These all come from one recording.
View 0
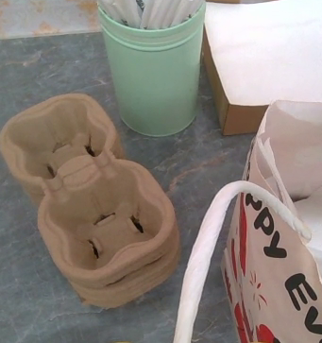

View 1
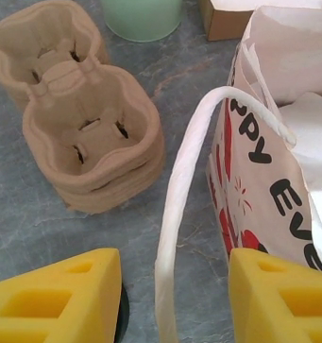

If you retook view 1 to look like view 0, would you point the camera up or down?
Up.

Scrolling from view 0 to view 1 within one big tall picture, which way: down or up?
Down.

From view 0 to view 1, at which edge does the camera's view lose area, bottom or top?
Top.

